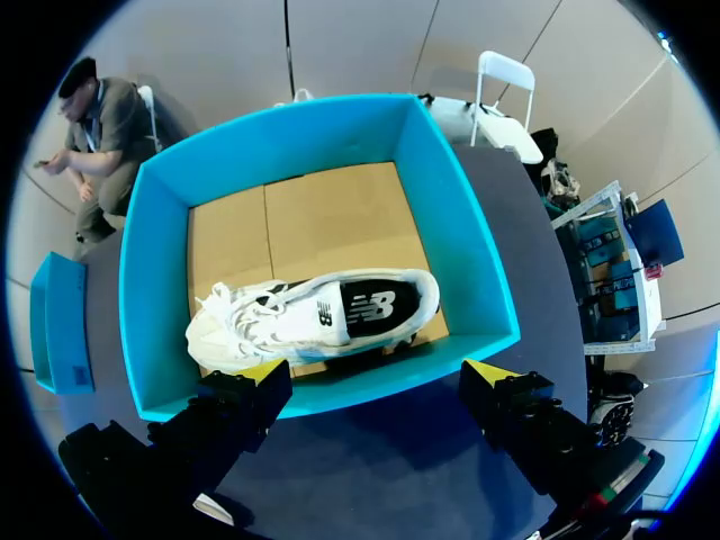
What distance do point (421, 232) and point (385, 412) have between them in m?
0.249

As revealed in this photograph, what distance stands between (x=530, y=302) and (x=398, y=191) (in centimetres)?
28.8

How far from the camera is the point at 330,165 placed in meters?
0.329

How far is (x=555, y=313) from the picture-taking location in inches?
13.57

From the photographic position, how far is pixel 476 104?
876mm

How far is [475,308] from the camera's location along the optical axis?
0.765 feet

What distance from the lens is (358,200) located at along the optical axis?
333 millimetres

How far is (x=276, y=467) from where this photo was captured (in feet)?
0.760

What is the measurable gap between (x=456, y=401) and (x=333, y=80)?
1626mm

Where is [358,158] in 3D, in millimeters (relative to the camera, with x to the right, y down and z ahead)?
(-27, -180, 328)

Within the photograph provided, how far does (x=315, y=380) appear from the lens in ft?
0.748

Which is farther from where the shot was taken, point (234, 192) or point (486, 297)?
point (234, 192)

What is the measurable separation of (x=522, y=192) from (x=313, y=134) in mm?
409

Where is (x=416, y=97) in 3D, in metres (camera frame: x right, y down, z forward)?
(0.051, -0.222, 0.229)

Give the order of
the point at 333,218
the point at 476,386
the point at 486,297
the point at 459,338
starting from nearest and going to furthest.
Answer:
1. the point at 476,386
2. the point at 486,297
3. the point at 459,338
4. the point at 333,218

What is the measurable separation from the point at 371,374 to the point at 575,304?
0.446m

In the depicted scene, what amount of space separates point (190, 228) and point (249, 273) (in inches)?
5.56

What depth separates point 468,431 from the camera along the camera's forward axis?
0.913 ft

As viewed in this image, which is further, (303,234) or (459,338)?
(303,234)

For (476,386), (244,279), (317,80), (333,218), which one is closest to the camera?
(476,386)

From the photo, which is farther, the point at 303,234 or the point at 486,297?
the point at 303,234

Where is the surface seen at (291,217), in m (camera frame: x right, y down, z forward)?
(-0.119, -0.084, 0.314)

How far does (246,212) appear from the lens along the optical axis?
30.6cm
